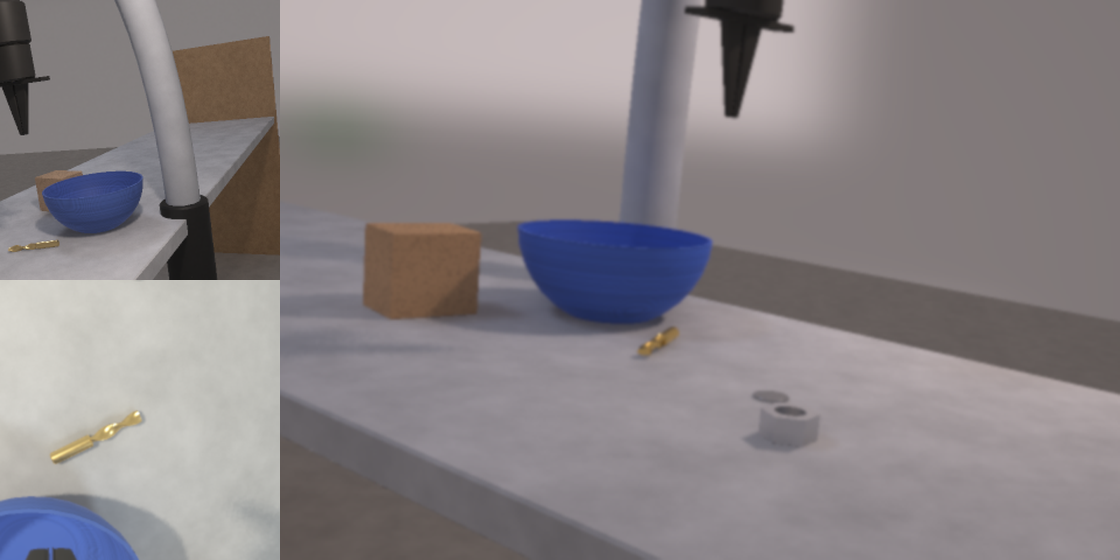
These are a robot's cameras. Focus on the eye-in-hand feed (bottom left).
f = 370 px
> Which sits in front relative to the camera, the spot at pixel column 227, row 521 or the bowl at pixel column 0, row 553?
the bowl at pixel column 0, row 553
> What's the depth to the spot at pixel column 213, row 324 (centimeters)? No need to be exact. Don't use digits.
thirty-two centimetres
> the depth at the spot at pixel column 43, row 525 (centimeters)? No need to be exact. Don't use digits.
thirty-two centimetres
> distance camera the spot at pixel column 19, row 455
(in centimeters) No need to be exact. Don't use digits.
thirty centimetres
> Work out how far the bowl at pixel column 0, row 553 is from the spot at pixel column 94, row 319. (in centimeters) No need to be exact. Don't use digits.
twenty-three centimetres
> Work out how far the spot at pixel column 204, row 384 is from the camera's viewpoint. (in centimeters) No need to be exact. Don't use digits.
thirty-three centimetres
